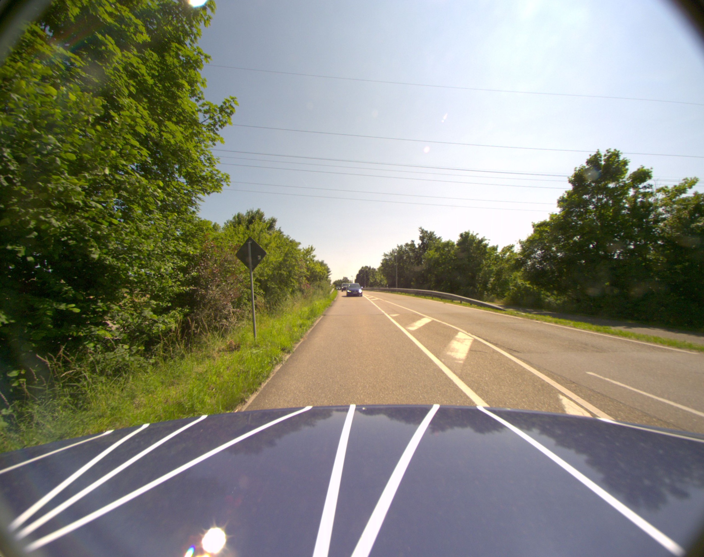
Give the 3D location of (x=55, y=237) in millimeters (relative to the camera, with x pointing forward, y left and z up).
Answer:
(2475, 2982, 442)

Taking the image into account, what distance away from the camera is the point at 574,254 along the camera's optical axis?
16.0m

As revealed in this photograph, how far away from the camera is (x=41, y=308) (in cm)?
323

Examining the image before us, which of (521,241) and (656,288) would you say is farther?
(521,241)

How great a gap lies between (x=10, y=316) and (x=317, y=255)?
3001 centimetres

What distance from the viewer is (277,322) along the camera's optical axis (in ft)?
30.8

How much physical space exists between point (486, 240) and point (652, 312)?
53.2 ft

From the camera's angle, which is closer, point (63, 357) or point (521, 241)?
point (63, 357)

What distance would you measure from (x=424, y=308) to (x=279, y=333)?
33.5ft

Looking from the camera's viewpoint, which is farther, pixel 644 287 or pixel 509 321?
pixel 644 287

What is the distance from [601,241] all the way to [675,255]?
2.96 metres

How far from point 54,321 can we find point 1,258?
0.75 metres

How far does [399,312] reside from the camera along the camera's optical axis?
13.6 m

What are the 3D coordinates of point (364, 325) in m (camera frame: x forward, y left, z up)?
(9.43, -0.41, -1.67)

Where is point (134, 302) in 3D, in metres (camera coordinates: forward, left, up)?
(4.89, 4.34, -0.41)

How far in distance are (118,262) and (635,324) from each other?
58.9 ft

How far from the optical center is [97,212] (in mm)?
2529

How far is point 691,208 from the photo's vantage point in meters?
10.5

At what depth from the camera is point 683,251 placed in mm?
10577

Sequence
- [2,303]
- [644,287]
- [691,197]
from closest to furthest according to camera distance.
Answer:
[2,303] → [691,197] → [644,287]

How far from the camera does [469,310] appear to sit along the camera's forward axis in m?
13.8

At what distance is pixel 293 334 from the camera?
289 inches

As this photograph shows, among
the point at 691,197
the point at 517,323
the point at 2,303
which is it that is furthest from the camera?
the point at 691,197
